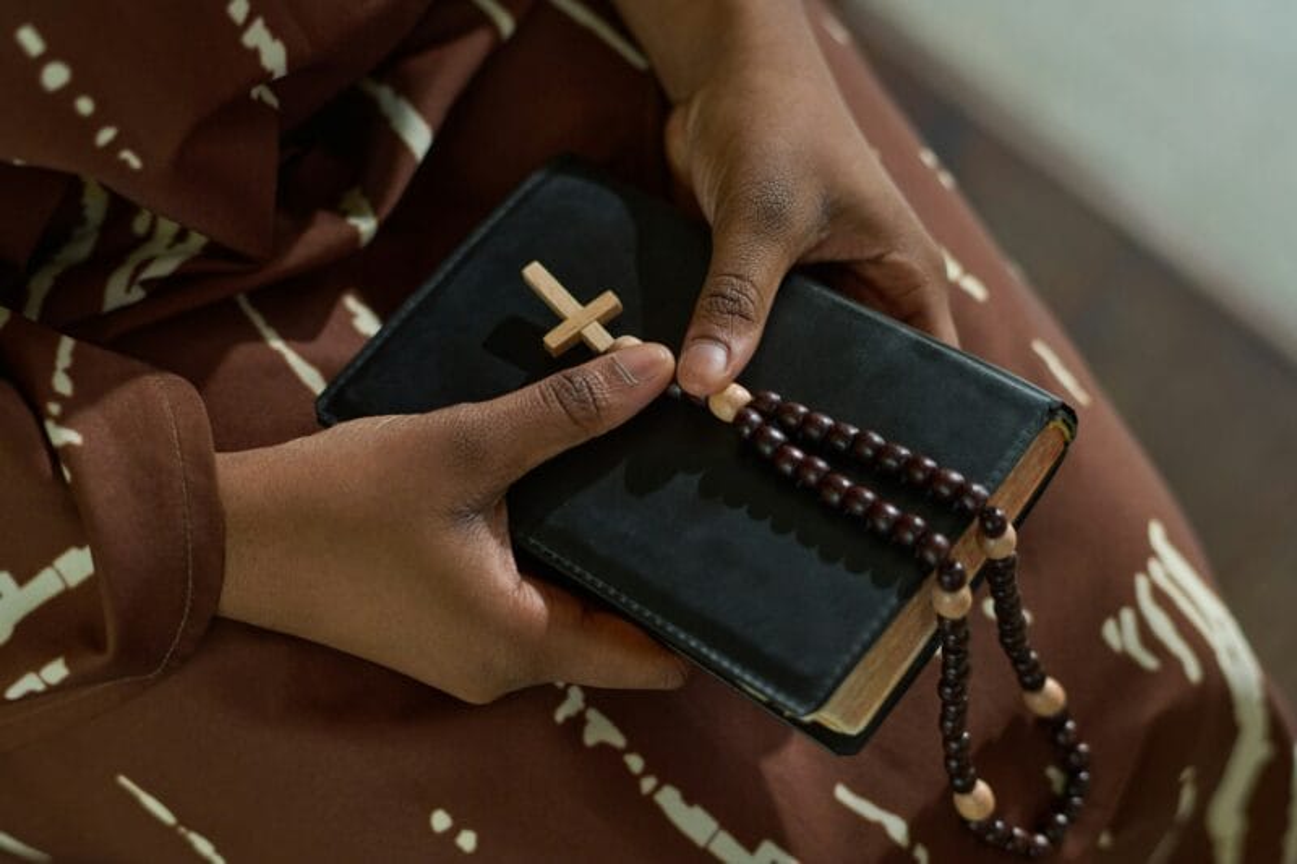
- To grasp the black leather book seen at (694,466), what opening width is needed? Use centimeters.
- 11.0 centimeters.
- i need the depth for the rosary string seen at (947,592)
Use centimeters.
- 53.4 centimeters.
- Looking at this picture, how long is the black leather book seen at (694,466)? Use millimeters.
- 178 millimeters.
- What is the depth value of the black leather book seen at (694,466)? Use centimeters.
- 55.5 centimeters.
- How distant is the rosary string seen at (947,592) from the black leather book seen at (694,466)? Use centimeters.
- 8.1 centimeters.
